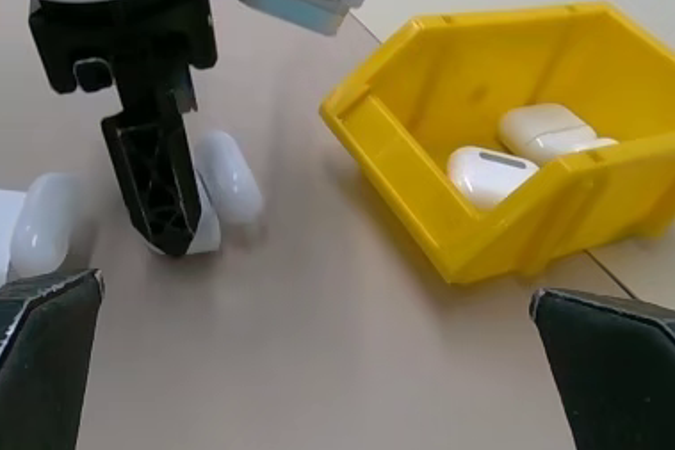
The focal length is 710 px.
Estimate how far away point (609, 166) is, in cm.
26.5
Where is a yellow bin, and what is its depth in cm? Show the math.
Pixel: (435, 89)
Endpoints: (467, 14), (634, 233)
Apparent size = √((634 − 467)² + (233 − 14)²) = 275 px
True size ≈ 13.1 cm
Distance = focal length × true size / apparent size = 710 × 13.1 / 275 = 33.8 cm
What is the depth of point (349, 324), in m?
0.28
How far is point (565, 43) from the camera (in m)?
0.37
